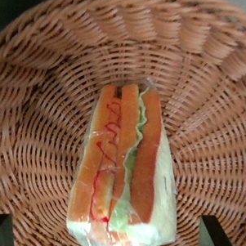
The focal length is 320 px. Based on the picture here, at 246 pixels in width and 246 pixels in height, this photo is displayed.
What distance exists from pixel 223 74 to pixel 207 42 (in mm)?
39

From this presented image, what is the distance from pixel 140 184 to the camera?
6.73 inches

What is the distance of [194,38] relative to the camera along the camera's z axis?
22.4 cm

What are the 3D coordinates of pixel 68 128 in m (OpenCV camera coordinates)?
(-0.047, 0.005, 0.274)

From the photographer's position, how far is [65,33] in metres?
0.231

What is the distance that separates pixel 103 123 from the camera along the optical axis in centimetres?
21.3

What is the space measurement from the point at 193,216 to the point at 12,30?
0.705 ft

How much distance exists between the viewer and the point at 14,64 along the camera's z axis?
9.38 inches

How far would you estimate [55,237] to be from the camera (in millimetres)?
309

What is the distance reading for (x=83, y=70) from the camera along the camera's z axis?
0.861 ft

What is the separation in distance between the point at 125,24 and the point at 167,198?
125 mm

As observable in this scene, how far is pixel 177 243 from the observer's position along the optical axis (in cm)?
29.8

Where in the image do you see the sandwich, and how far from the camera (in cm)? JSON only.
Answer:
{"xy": [122, 172], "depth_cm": 17.8}

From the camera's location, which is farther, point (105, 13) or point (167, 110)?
point (167, 110)

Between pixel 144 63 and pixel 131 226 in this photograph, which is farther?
pixel 144 63

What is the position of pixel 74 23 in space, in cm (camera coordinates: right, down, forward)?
(-3.4, -7.0, 22.2)

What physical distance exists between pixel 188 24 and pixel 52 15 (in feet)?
0.298

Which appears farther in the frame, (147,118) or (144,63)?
(144,63)
